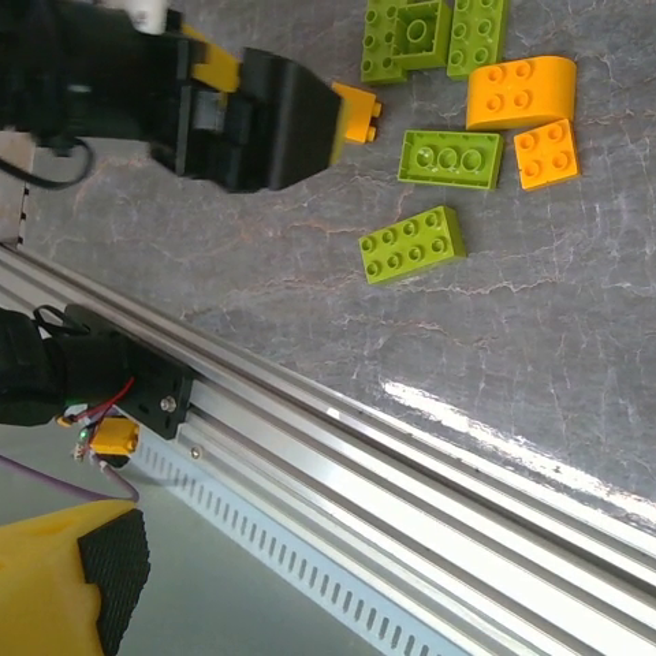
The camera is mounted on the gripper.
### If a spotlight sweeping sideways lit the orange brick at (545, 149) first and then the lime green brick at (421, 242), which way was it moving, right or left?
left

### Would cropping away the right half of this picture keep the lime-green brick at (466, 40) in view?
no

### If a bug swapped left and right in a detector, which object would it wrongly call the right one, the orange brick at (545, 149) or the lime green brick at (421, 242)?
the lime green brick

